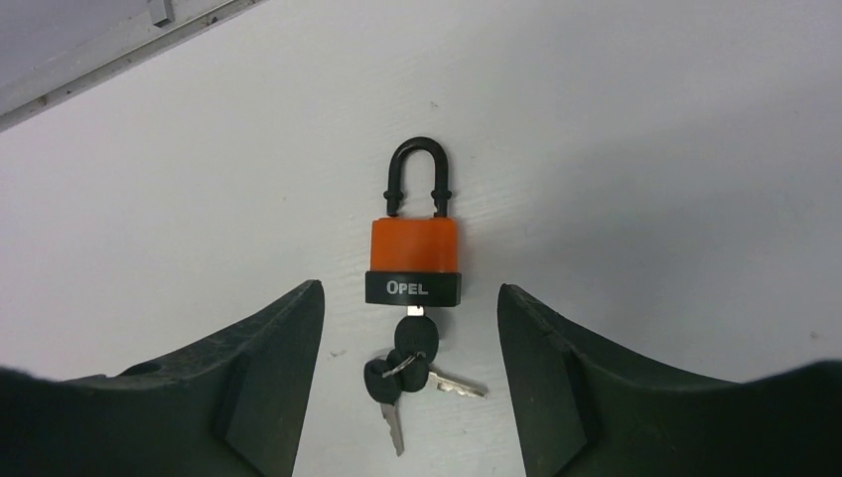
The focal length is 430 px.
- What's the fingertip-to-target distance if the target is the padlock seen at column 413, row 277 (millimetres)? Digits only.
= 52
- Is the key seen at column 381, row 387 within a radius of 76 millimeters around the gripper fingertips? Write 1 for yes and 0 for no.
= 0
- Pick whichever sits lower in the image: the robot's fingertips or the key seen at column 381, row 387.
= the key seen at column 381, row 387
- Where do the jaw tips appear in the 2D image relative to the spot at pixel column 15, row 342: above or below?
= above
